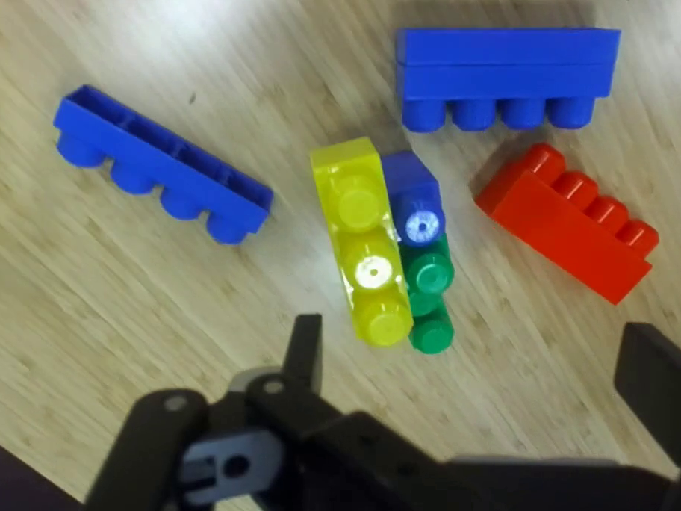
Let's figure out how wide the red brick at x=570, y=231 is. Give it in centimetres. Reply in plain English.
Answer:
I'd put it at 5.4 centimeters.
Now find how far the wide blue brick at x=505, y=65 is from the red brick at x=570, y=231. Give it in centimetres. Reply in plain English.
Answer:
About 11.9 centimeters, straight-line.
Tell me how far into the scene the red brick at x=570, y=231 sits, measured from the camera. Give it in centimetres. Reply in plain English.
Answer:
Its depth is about 36.7 centimeters.
